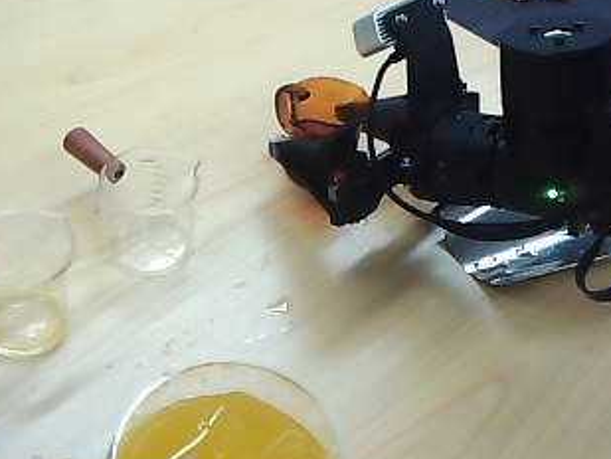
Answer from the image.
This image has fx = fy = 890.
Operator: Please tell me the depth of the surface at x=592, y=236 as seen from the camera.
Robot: Around 61.5 cm.
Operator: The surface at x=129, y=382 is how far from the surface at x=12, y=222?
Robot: Around 11.5 cm.
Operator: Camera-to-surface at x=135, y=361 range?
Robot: Around 51.2 cm.
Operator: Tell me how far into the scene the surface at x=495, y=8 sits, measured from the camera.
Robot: Around 256.6 cm.
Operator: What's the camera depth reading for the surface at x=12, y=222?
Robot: Around 51.6 cm.
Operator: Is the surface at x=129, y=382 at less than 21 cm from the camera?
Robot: No.
